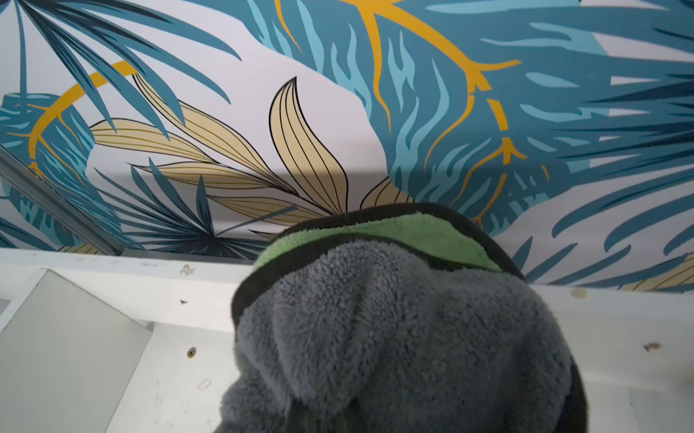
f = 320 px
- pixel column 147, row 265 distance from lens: 19cm
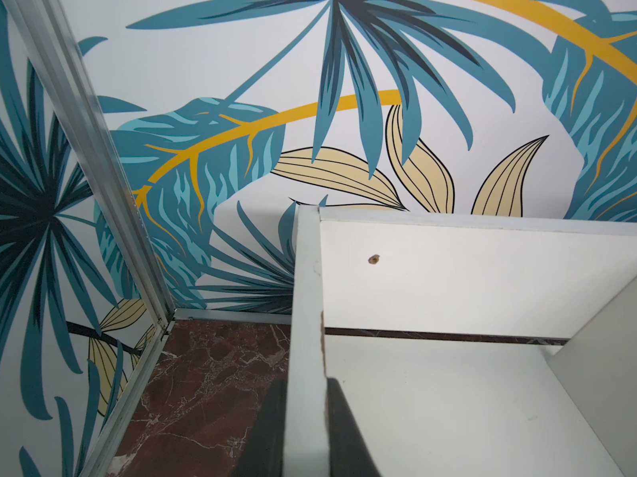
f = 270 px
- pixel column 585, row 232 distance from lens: 14cm
